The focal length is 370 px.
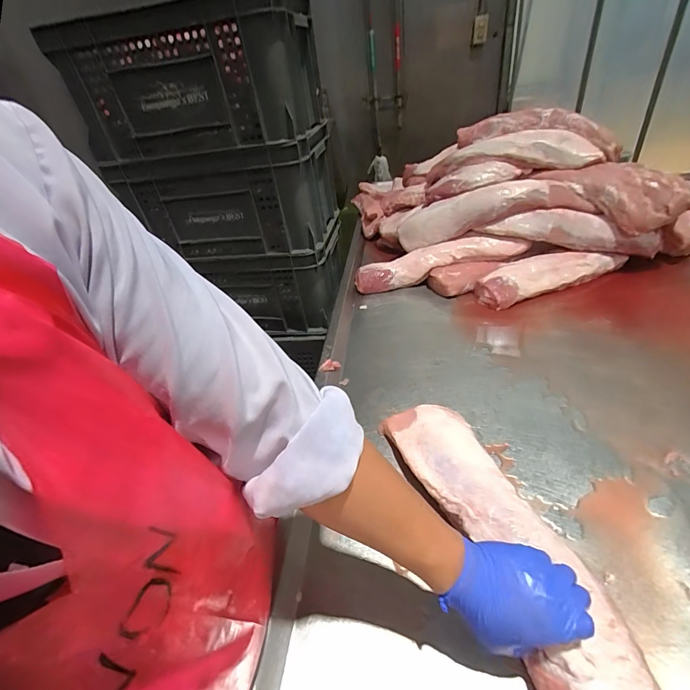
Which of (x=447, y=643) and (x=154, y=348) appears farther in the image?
(x=447, y=643)

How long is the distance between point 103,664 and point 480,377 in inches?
27.88

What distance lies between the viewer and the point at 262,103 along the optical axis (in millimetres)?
737

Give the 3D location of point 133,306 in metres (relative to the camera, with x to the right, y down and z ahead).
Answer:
(-0.139, -0.025, 0.240)

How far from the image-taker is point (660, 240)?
98.2cm

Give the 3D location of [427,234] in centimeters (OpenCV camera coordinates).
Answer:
(23.4, -31.4, 106.1)

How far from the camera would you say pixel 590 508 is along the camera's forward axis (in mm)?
519

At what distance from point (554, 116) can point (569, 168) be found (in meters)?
0.144

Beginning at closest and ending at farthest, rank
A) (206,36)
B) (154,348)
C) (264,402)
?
(154,348), (264,402), (206,36)

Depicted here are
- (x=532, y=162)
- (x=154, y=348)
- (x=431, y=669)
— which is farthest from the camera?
(x=532, y=162)

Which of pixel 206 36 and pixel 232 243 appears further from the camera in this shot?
pixel 232 243

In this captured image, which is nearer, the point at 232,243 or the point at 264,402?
the point at 264,402

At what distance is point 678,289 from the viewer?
0.954m

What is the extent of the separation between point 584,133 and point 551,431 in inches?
36.35

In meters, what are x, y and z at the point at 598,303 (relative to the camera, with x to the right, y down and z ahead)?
(0.694, -0.112, 1.010)

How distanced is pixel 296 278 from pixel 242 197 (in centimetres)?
23.1

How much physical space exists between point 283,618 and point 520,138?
1213 mm

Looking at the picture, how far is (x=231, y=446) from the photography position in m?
0.292

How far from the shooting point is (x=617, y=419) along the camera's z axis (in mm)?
638

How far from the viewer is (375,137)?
2233 mm

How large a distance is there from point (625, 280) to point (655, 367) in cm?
38.7

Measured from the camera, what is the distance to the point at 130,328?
0.239 metres

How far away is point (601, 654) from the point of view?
1.148 ft
